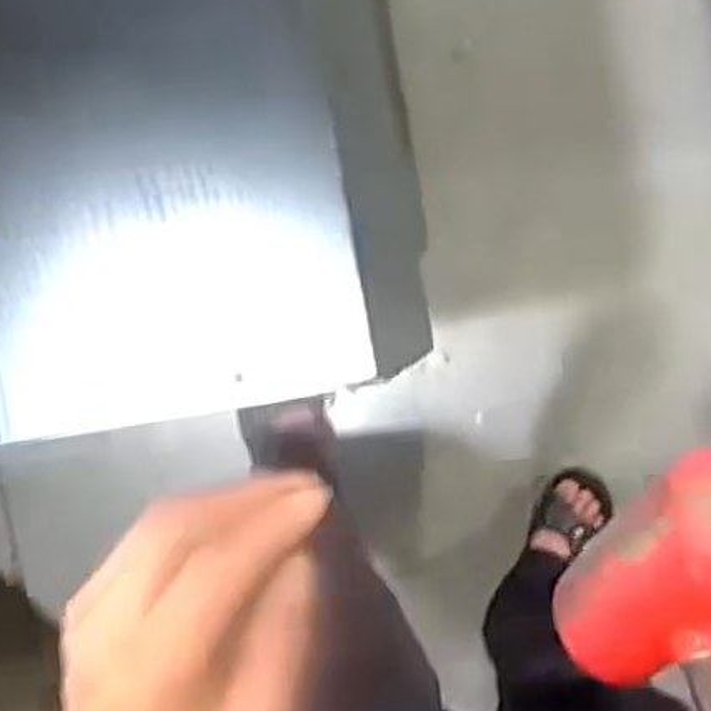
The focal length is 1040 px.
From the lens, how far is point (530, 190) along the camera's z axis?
49.22 inches

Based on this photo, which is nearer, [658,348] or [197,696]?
[197,696]

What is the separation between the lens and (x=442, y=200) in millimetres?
1261

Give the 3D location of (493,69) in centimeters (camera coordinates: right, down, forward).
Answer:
(16.4, -33.2, 121.1)

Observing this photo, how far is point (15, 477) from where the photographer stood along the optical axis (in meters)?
1.440

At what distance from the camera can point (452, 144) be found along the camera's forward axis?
124.0cm

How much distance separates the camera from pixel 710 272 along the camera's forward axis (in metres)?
1.307

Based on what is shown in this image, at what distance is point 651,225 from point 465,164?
250 mm

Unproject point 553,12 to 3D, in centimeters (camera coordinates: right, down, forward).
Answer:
(22.9, -39.1, 118.4)

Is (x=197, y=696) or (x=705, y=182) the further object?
(x=705, y=182)

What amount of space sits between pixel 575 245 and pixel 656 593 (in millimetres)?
821

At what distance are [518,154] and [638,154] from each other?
0.154 metres

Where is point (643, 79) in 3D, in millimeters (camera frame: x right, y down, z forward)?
(357, -340, 1261)

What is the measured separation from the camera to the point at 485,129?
4.050ft

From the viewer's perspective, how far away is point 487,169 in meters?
1.250

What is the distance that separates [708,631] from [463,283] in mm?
809

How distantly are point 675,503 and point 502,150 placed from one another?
0.812 meters

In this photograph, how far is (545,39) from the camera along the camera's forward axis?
119.7cm

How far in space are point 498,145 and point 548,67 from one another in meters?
0.106

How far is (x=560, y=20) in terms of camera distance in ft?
3.902
